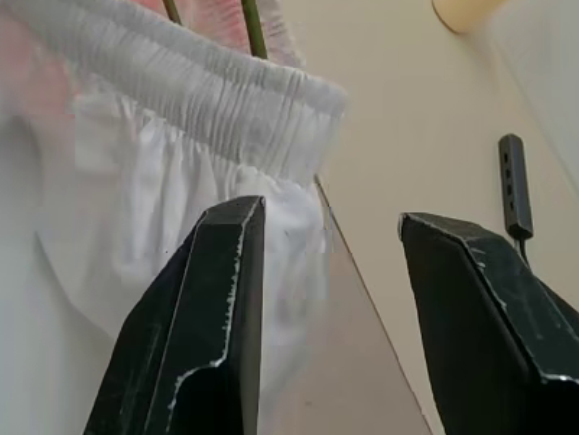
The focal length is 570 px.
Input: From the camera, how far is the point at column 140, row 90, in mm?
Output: 137 mm
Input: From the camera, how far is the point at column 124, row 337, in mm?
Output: 67 mm
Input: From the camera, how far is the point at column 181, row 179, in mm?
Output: 132 mm
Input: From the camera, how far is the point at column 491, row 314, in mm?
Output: 66 mm
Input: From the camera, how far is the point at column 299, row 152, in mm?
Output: 127 mm
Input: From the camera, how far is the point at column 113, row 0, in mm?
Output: 134 mm
